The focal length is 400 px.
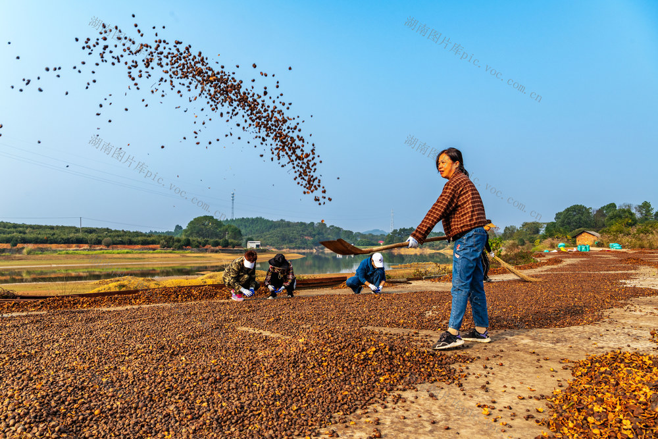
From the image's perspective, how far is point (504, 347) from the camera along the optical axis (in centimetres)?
388

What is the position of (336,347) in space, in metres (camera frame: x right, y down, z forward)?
(0.07, 1.11, 3.42)

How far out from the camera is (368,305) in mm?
6148

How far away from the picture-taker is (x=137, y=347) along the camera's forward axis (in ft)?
12.2

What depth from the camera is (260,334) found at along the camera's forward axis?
4227mm

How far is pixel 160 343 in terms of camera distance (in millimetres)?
3797

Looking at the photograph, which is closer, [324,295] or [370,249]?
[370,249]

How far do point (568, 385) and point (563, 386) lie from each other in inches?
1.2

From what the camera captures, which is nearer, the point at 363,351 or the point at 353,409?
the point at 353,409

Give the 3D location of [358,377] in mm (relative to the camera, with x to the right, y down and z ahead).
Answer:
(219, 1183, 2961)

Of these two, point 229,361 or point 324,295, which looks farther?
point 324,295

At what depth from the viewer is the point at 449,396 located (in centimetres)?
274

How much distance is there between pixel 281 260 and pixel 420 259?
97.7ft

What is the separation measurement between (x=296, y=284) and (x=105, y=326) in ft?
15.8

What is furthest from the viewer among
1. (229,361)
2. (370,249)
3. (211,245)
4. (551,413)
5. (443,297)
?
(211,245)

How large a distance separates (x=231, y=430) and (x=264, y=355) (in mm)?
1045

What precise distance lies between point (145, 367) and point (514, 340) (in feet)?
11.7

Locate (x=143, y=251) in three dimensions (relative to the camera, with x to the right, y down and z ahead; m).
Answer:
(-15.88, 2.75, 33.75)

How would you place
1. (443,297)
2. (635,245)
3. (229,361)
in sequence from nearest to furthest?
(229,361)
(443,297)
(635,245)

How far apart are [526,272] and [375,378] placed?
12.0 m

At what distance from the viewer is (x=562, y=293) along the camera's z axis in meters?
7.18

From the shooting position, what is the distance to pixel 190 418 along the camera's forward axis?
238 cm

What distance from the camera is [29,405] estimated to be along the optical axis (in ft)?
8.08
